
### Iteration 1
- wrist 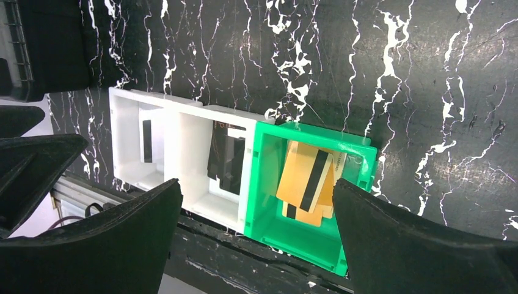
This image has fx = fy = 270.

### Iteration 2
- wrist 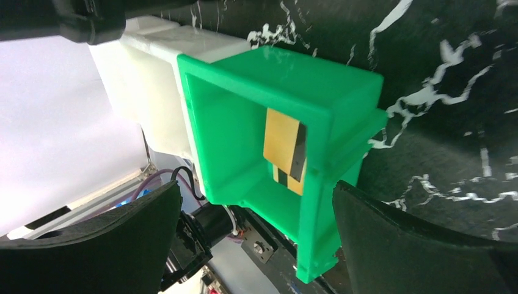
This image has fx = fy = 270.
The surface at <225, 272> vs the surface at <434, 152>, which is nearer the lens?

The surface at <434, 152>

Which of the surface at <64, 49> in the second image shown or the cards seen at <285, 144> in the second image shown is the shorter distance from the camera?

The cards seen at <285, 144> in the second image shown

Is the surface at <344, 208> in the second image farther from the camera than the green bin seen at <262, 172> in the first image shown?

No

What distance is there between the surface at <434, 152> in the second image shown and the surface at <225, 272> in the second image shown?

612 millimeters

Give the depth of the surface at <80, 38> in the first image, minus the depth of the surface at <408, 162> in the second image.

312 millimeters

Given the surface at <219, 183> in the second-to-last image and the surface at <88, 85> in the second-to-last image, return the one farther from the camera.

The surface at <88, 85> in the second-to-last image

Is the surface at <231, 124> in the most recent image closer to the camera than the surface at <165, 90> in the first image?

Yes

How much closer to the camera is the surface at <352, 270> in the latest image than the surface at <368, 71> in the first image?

174 millimeters

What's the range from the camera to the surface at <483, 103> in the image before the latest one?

249 millimeters

